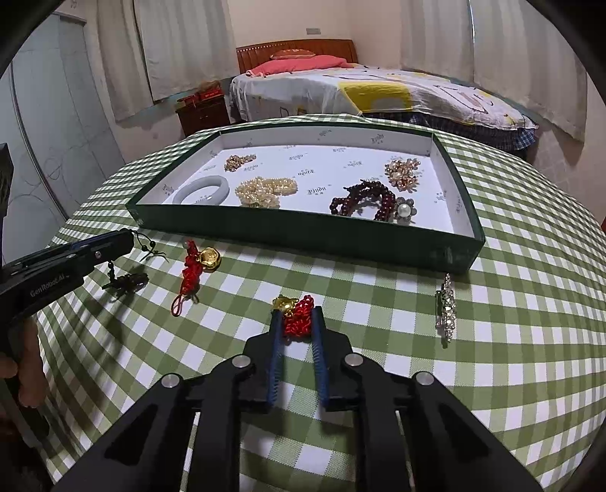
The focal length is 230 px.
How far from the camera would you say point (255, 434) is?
About 91 millimeters from the camera.
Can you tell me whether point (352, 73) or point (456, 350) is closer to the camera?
Pretty sure it's point (456, 350).
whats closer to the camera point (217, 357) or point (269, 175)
Point (217, 357) sits closer.
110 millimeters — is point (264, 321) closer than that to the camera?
no
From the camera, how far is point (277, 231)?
162 millimeters from the camera.
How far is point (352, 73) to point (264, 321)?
About 1004 millimeters apart.
